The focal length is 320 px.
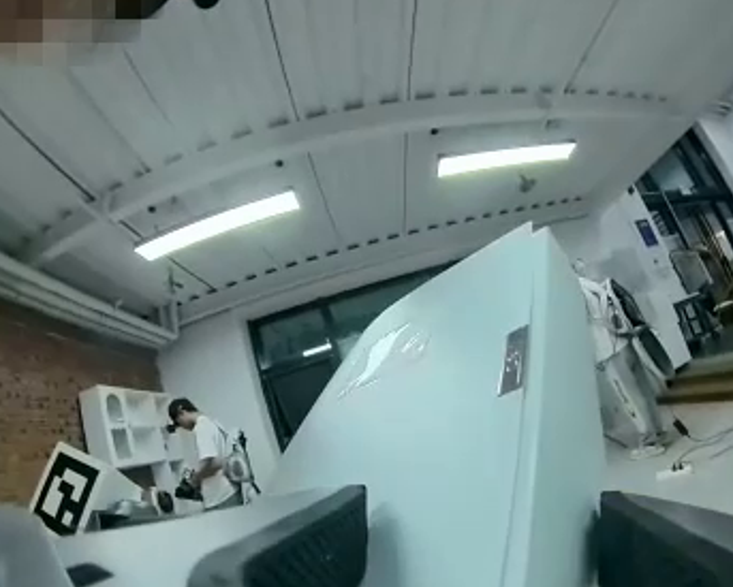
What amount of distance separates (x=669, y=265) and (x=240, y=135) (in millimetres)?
5632

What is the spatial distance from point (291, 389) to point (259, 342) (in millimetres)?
746

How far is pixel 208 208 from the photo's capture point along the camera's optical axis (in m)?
2.74

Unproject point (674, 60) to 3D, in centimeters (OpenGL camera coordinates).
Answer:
(237.5, 219.0, -166.2)

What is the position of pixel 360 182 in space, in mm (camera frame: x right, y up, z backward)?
(-83, 986, -2929)

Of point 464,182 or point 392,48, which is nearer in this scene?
point 392,48

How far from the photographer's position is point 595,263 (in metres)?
3.22

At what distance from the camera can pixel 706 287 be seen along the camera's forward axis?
314.6 cm

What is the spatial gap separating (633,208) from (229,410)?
6395 mm

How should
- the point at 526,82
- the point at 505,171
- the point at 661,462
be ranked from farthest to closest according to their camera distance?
1. the point at 505,171
2. the point at 526,82
3. the point at 661,462

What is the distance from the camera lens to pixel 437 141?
2600 millimetres

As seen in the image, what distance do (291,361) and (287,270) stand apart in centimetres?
111.2

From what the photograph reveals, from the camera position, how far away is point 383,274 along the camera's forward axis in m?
4.15

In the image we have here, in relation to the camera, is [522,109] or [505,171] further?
[505,171]

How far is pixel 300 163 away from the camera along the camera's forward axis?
2.56m

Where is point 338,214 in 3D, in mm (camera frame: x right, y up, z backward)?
(-289, 782, -3327)

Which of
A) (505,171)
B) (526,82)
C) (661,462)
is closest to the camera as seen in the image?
(661,462)

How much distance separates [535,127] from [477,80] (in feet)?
2.88

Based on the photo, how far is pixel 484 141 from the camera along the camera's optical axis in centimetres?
266.9

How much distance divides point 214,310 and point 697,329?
22.098ft

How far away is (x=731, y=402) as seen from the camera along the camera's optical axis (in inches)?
57.16

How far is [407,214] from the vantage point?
3596mm

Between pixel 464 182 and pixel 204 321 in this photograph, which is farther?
pixel 204 321
